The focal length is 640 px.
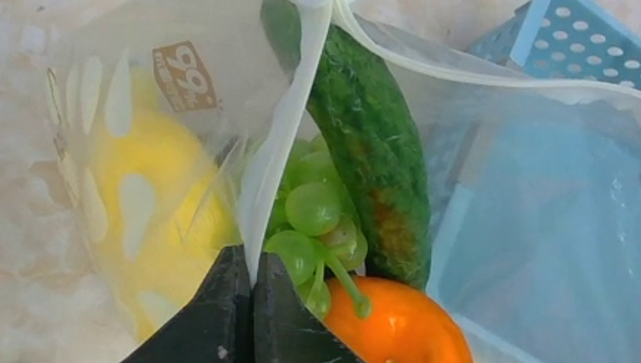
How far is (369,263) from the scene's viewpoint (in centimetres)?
24.7

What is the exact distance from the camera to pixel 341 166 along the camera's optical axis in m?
0.200

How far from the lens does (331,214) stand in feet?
0.712

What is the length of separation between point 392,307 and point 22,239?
0.652ft

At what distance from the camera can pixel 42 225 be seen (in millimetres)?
326

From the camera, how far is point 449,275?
33.2 centimetres

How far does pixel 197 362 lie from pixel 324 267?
14.2 cm

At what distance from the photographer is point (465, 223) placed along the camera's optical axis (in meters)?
0.339

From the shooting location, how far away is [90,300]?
33.2cm

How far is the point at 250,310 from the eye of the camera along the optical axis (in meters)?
0.106

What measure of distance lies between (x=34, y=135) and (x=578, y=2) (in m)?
0.320

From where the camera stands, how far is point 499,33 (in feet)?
1.312

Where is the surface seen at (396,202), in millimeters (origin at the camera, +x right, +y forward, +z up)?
(24, 209, -7)

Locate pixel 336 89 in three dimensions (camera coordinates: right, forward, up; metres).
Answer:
(0.004, 0.169, 0.024)

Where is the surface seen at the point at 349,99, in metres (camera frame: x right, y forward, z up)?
(0.007, 0.172, 0.022)
